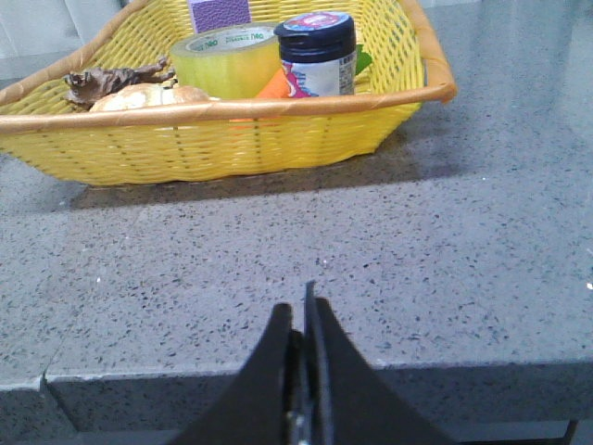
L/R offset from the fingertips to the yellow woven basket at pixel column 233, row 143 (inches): left 1.6
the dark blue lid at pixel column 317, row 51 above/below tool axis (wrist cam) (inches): up 2.5
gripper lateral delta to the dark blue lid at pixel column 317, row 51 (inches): right 0.4
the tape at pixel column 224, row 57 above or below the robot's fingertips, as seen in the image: above
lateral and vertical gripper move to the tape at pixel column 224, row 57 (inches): left 2.3, then up 2.3
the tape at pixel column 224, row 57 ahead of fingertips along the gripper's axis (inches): 11.0
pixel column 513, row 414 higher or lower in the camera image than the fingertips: lower
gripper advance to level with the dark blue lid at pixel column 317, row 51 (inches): 7.4
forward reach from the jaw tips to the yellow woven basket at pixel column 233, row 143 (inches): 6.5
